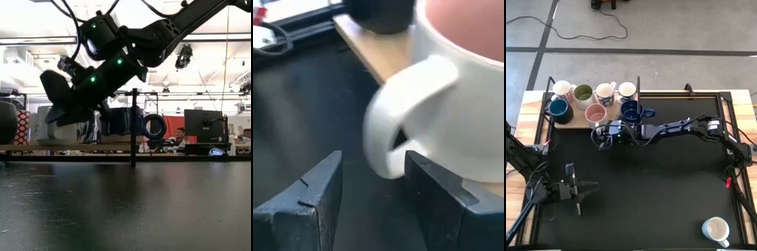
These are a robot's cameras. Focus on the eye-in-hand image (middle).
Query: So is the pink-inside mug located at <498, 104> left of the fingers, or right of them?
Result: Going by the photo, right.
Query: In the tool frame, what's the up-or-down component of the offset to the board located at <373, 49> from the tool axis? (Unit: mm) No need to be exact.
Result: Target offset 48 mm up.
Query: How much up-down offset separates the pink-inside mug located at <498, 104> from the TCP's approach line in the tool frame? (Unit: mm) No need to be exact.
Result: Jog 33 mm up.
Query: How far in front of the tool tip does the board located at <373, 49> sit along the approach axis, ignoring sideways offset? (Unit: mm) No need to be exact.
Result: I'd say 160 mm.
